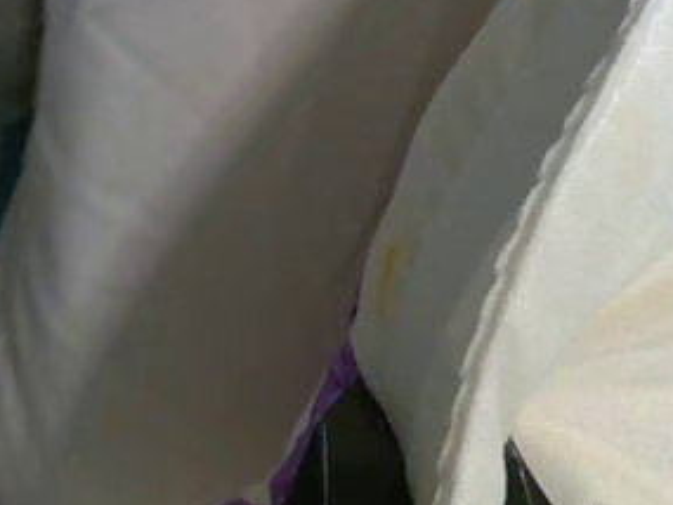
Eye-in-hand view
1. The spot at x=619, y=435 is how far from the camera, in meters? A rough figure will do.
Its depth is about 0.11 m.
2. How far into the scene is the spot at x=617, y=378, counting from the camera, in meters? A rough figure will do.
The depth is 0.11 m.
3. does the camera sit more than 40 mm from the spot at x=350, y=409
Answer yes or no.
yes
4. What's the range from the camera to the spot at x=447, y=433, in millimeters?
Looks like 75 mm.
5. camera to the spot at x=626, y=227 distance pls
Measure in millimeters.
Roughly 81 mm.
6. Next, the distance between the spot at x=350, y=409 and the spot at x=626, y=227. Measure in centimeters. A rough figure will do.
They're about 3 cm apart.
